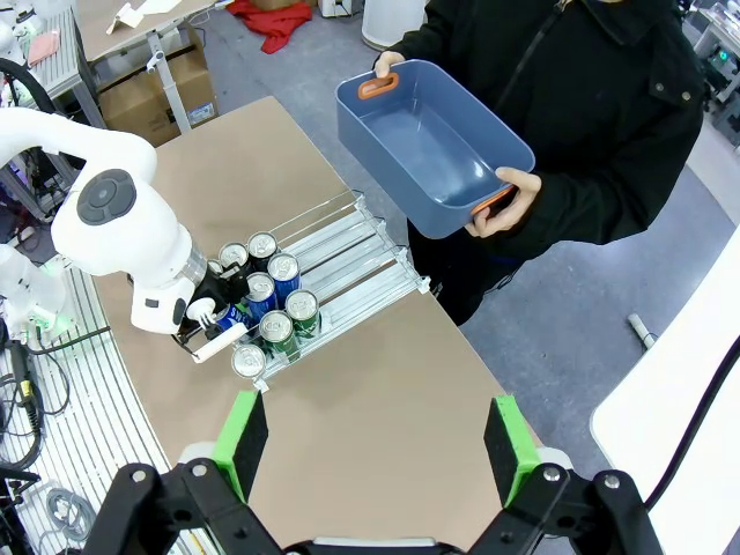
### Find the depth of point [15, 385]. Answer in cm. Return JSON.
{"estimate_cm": 76.3}

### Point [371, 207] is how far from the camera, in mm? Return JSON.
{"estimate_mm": 1946}

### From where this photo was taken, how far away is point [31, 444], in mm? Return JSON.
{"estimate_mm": 725}

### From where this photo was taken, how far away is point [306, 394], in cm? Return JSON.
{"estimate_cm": 72.1}

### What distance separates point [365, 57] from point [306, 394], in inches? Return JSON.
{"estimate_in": 92.8}

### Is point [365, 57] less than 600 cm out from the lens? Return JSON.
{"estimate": true}

